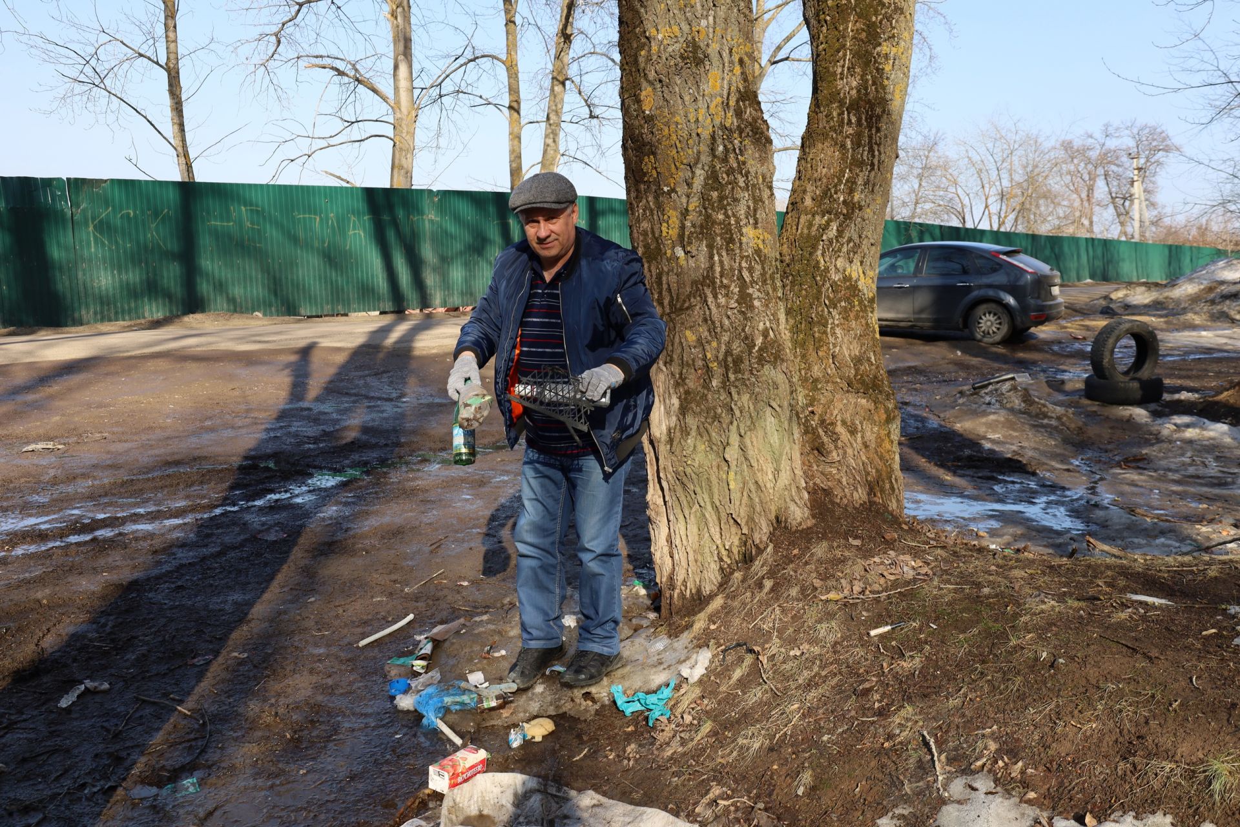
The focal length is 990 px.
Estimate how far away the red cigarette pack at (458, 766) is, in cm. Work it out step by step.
Edge pixels: (428, 786), (488, 754)
True size ≈ 21.5 cm
Size in the image = √((488 − 428)² + (786 − 754)²) = 68 px
Depth = focal length × true size / size in the image = 990 × 21.5 / 68 = 313.0 cm
